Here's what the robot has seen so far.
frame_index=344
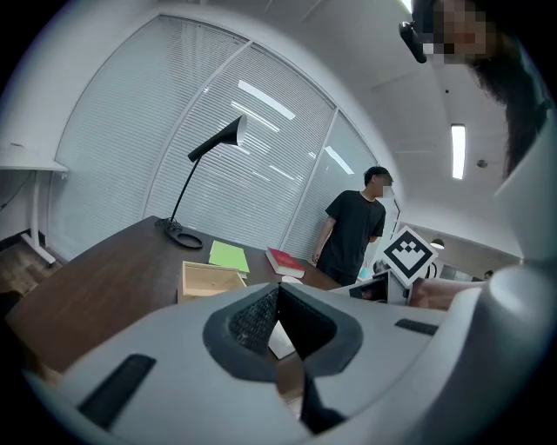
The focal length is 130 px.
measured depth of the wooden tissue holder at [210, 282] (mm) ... 321
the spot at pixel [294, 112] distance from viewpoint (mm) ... 920
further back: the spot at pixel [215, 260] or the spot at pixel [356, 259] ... spot at pixel [356, 259]
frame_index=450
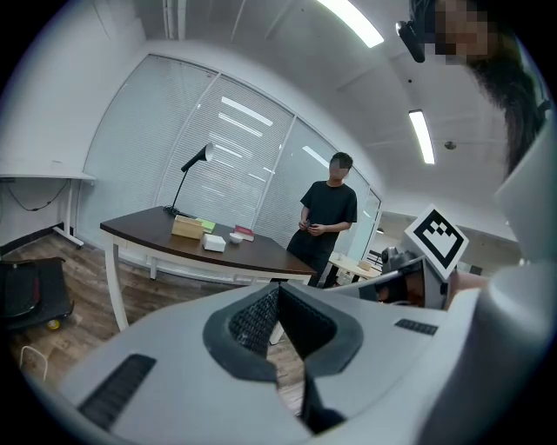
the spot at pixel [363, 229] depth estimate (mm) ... 2789
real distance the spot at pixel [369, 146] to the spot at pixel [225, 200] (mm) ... 3088
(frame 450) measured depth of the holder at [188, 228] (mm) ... 613
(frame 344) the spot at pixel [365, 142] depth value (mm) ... 1395
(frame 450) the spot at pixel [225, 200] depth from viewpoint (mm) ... 1326
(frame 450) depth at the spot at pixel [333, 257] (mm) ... 1631
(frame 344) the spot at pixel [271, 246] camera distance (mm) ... 1082
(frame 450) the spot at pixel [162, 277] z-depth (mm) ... 1062
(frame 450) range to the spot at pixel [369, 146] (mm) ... 2310
